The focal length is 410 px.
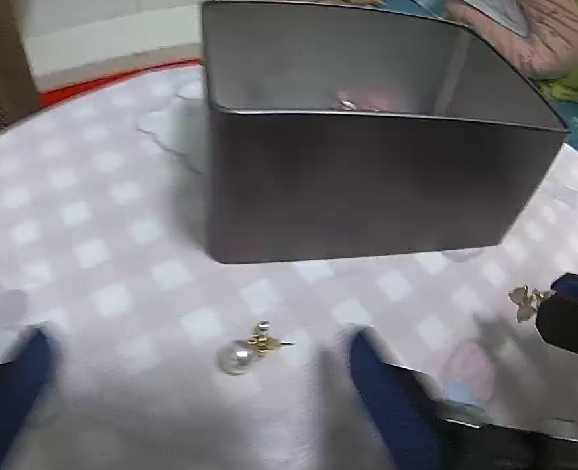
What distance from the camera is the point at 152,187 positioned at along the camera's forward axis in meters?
0.169

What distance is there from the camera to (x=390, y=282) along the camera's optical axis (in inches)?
6.15

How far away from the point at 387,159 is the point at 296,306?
0.059m

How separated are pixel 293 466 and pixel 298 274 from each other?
7.0 cm

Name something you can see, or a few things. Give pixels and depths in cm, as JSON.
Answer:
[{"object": "tin", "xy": [370, 184], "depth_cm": 13.0}, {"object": "table", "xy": [80, 216], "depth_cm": 15.3}]

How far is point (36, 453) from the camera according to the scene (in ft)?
0.306

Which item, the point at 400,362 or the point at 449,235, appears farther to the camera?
the point at 449,235

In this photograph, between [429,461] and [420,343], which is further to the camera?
[420,343]

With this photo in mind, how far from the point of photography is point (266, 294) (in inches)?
5.71

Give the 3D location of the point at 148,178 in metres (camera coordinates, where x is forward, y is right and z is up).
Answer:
(0.171, -0.062, 0.025)

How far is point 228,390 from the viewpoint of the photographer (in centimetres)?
12.1

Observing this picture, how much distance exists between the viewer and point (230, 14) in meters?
0.160

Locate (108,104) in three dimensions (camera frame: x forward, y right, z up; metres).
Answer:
(0.203, -0.099, 0.074)

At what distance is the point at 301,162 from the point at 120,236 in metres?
0.080

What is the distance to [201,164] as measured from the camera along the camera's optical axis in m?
0.182

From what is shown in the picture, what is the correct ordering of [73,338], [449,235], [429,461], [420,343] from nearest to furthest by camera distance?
[429,461], [73,338], [420,343], [449,235]

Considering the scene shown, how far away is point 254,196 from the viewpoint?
0.126 meters
